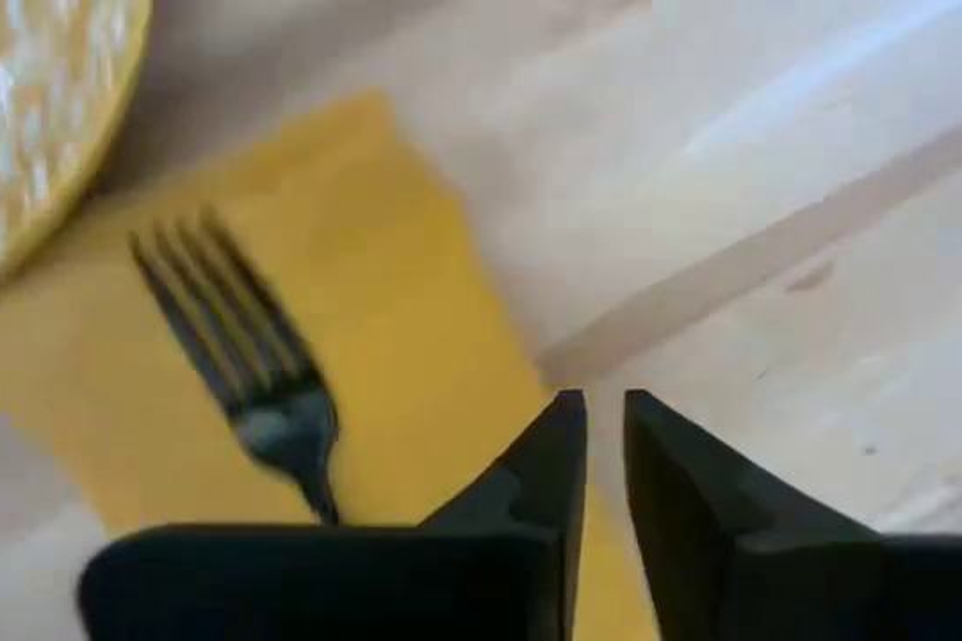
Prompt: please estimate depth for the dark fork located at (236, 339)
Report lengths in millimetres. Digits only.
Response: 146

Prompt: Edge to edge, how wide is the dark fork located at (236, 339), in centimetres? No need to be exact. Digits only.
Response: 3

